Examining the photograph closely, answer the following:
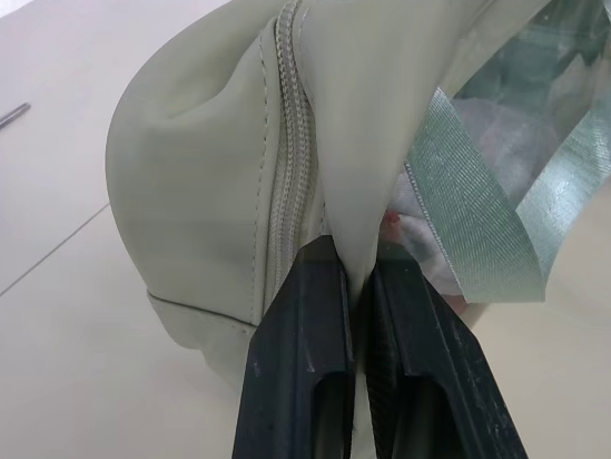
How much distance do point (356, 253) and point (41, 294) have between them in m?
0.241

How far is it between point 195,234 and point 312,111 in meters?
0.049

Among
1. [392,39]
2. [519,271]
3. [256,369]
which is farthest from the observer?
[519,271]

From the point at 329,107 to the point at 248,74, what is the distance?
2.4 centimetres

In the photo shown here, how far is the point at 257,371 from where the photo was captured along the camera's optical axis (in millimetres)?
64

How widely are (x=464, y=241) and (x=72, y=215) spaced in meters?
0.266

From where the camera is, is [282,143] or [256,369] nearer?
[256,369]

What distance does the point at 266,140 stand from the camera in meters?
0.099

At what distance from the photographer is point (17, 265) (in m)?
0.271

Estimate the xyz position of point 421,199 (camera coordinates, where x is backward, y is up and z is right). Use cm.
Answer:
(-10.2, 0.7, 2.7)

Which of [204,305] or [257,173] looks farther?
[204,305]

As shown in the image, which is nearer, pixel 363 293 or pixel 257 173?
pixel 363 293

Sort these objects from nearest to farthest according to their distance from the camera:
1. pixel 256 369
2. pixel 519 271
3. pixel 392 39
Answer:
pixel 256 369
pixel 392 39
pixel 519 271

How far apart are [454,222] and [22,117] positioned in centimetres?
39.4

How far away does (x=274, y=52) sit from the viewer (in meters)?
0.092

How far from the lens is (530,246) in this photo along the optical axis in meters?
0.109

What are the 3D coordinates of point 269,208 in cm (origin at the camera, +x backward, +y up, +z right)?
(-10.6, 0.5, -0.9)

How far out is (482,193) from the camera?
101 mm

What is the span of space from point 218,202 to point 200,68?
0.118 feet

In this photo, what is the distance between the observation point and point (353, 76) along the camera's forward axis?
0.084 m

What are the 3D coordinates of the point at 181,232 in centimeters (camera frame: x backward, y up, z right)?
(-12.1, -0.1, -3.4)

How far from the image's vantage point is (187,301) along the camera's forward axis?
137 mm

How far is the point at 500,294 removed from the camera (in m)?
0.117
